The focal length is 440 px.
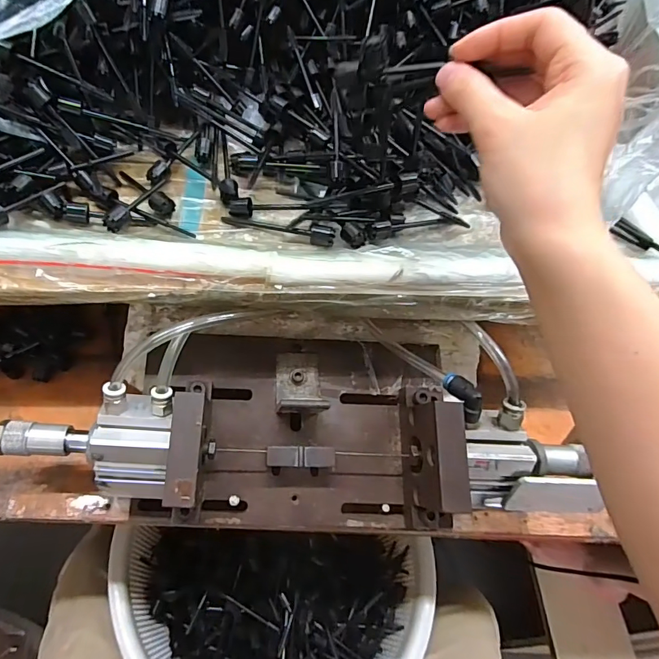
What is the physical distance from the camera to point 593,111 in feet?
0.689

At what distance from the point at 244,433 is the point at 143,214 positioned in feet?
0.607

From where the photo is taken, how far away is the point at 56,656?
1.430 feet

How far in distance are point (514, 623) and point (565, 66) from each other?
1.022 meters

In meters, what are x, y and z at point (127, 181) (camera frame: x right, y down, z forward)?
(-0.162, -0.119, 0.334)

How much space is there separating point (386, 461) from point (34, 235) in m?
0.310

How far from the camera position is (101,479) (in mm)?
283

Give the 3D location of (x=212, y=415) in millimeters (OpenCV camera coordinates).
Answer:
(-94, 69, 344)

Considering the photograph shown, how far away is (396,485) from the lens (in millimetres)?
360

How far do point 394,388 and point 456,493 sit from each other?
0.103 m

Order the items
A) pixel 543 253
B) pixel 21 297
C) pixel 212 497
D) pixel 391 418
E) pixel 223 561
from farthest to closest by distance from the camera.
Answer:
pixel 223 561 → pixel 391 418 → pixel 212 497 → pixel 21 297 → pixel 543 253

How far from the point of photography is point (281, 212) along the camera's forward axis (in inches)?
13.70

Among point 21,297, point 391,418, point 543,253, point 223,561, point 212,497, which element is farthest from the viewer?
point 223,561

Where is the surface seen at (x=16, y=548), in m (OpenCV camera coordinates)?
(-0.814, 0.570, 1.060)

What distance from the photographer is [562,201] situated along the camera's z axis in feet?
0.691

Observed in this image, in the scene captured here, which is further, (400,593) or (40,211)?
(400,593)

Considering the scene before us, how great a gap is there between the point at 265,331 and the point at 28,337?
219 mm

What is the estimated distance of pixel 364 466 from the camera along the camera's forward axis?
1.176 ft

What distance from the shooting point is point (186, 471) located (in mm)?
268

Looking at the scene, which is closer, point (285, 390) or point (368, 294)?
point (368, 294)

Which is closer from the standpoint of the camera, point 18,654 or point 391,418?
point 391,418

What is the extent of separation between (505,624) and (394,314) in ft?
2.988

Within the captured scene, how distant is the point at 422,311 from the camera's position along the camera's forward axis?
1.073 feet
